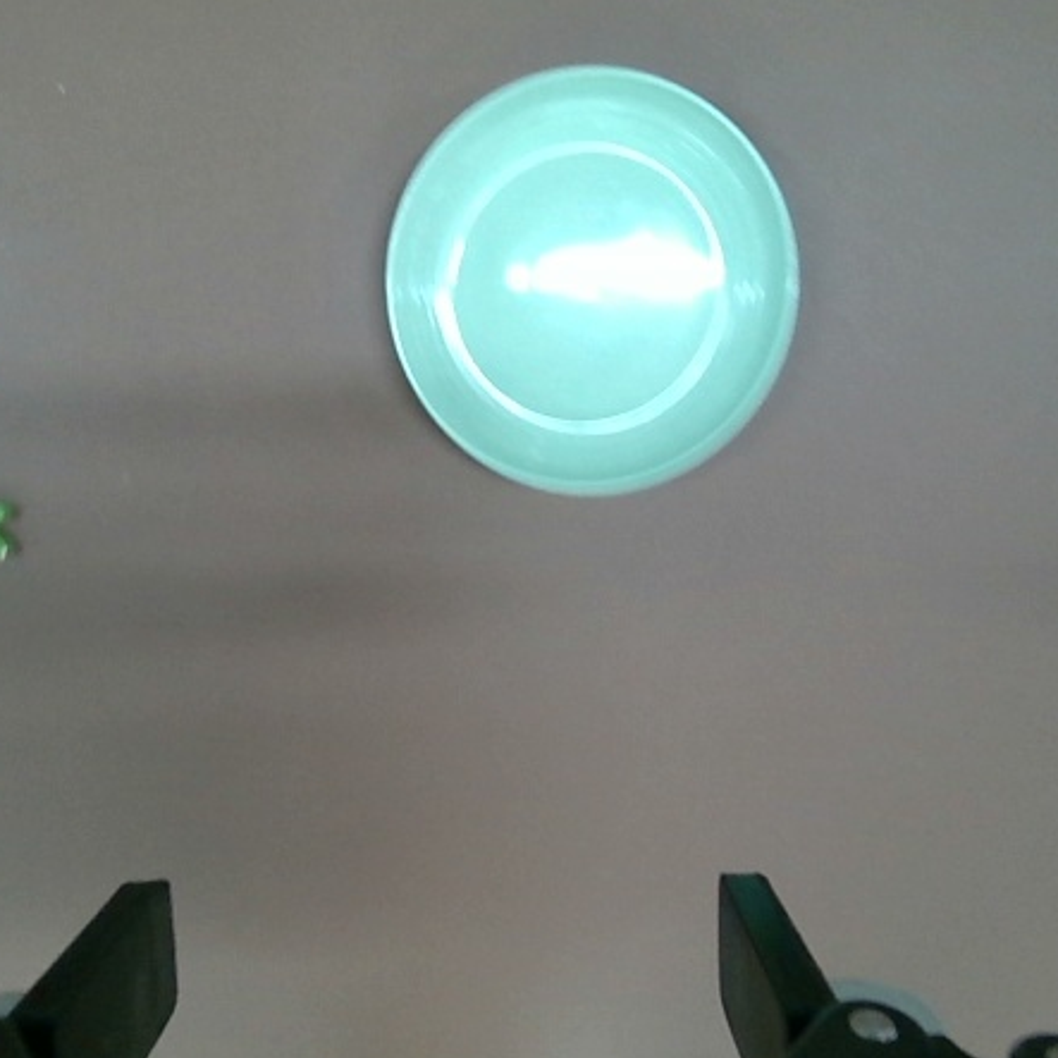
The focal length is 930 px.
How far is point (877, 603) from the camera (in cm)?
50.8
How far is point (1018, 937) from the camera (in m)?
0.560
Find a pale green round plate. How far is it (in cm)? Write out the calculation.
Position in the image: (593, 259)
Endpoints: (592, 68), (592, 493)
Span in pixels = 493 - 68 = 425 px
Real span ≈ 19.8 cm
Depth = focal length * real span / span in pixels = 930 * 19.8 / 425 = 43.3 cm
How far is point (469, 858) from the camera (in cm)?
54.4
